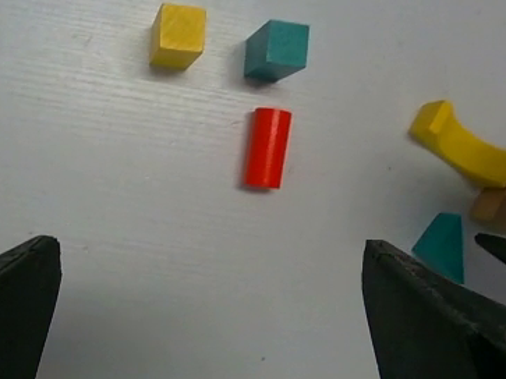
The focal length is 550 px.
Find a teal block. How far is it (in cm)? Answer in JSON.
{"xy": [438, 250], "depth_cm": 38.3}
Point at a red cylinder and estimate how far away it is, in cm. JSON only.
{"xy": [271, 121], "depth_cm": 34.4}
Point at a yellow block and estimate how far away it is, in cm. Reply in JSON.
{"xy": [487, 163], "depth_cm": 38.8}
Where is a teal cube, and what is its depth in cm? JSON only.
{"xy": [276, 48], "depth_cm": 31.4}
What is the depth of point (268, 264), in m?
0.371
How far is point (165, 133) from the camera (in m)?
0.350
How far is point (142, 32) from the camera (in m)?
0.344
